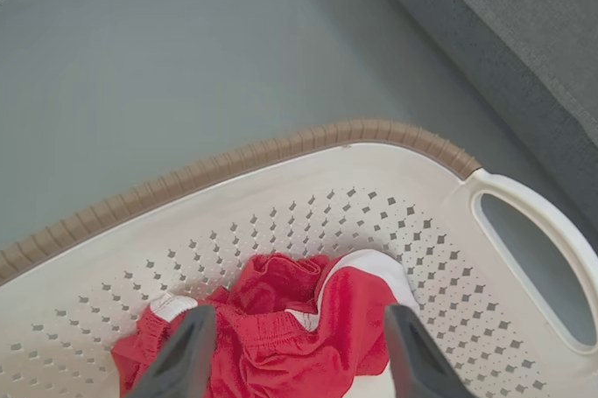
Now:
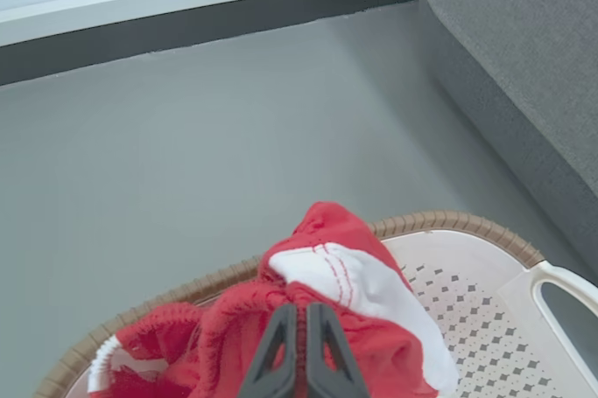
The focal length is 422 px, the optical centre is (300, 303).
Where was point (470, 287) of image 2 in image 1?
[409, 209]
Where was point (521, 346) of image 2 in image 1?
[466, 270]
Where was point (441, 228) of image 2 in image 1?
[361, 141]
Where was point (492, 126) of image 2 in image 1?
[440, 29]
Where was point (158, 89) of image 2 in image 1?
[66, 23]
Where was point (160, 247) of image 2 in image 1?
[81, 198]
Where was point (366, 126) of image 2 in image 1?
[306, 44]
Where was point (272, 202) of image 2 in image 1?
[203, 138]
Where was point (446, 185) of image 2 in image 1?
[398, 104]
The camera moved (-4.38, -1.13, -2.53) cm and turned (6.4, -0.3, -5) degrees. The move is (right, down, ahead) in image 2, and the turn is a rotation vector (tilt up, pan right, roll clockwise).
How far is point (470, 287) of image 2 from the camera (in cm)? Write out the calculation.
In image 1: (409, 209)
Lens distortion: small
Corrected for the turn = (409, 209) rotated by (-6.4, 0.3, 5) degrees = (415, 267)
Shift in x = 415 - 470 = -55 px
Pixels from centre = 415 - 300 = 115 px
Depth = (focal length · move right - pixels from centre · move ahead) / shift = (422 · (-4.38) - 115 · (-2.53)) / (-55) = (-1848.36 - (-290.95)) / (-55) = -1557.41 / (-55) = 28.3 cm
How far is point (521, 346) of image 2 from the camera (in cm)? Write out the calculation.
In image 1: (466, 270)
Lens distortion: small
Corrected for the turn = (466, 270) rotated by (-6.4, 0.3, 5) degrees = (469, 332)
Shift in x = 469 - 521 = -52 px
Pixels from centre = 469 - 300 = 169 px
Depth = (focal length · move right - pixels from centre · move ahead) / shift = (422 · (-4.38) - 169 · (-2.53)) / (-52) = (-1848.36 - (-427.57)) / (-52) = -1420.79 / (-52) = 27.3 cm
